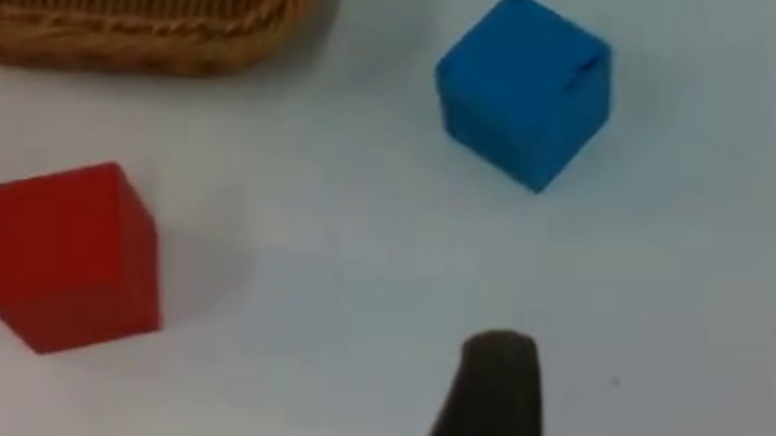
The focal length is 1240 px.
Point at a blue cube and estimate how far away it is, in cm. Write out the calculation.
Pixel: (522, 86)
Endpoints: (478, 156), (569, 23)
Apparent size = sqrt((569 - 478)^2 + (156 - 23)^2) = 161 px
Real size: about 6.5 cm
Distance from the camera = focal length * real size / apparent size = 1240 * 6.5 / 161 = 50.1 cm
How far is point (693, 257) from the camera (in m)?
0.470
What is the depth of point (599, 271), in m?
0.469
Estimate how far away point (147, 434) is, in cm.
44.5
